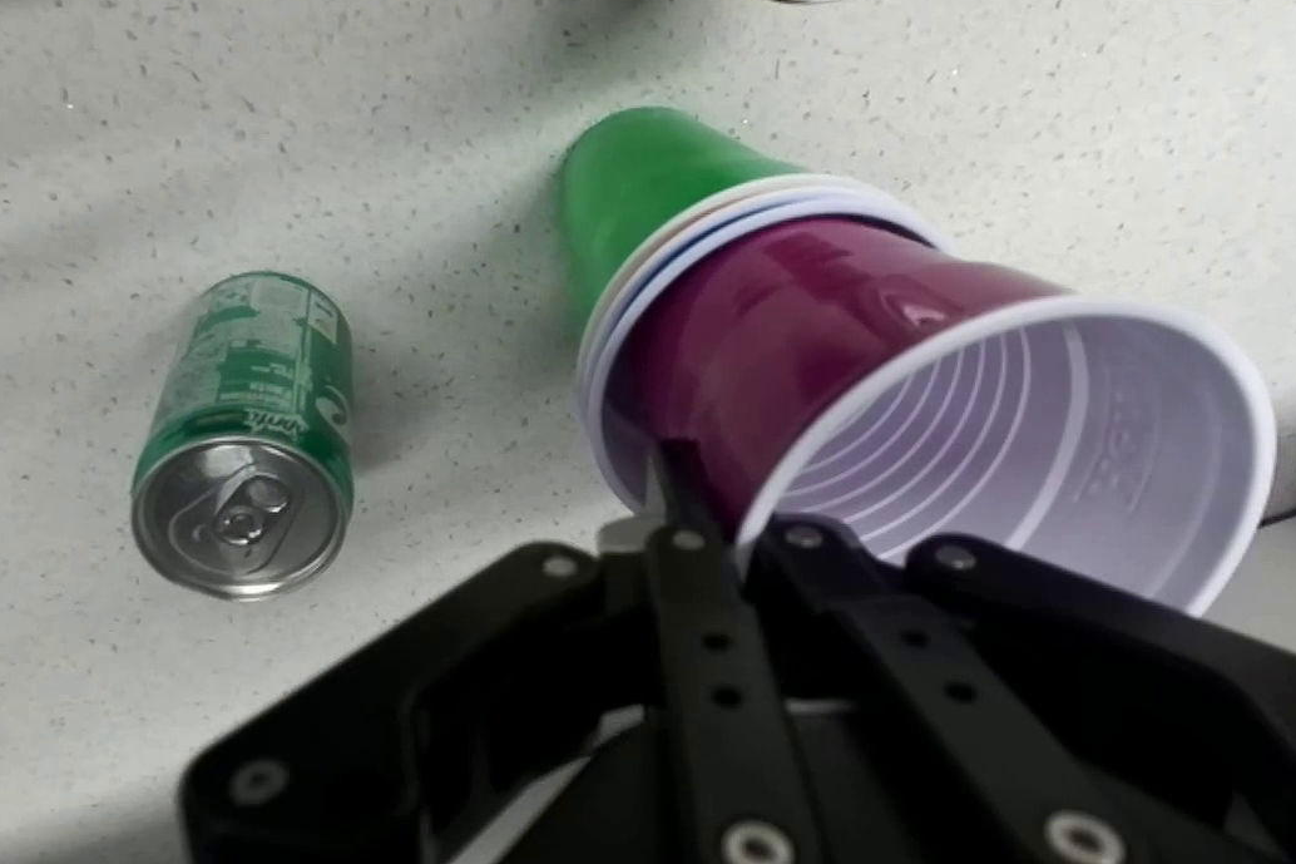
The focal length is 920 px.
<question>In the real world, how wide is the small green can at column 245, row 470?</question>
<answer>5.4 cm</answer>
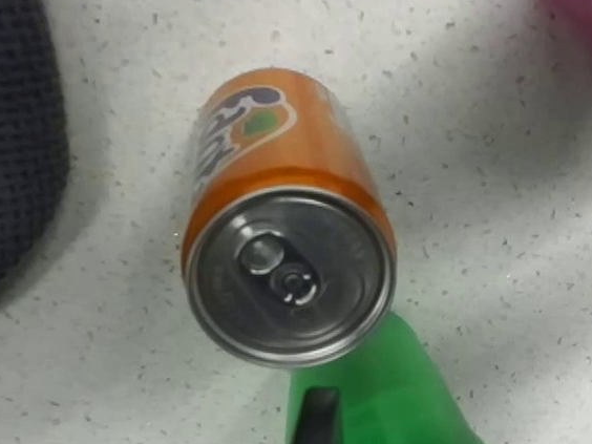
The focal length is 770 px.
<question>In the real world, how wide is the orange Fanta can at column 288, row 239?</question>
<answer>5.0 cm</answer>
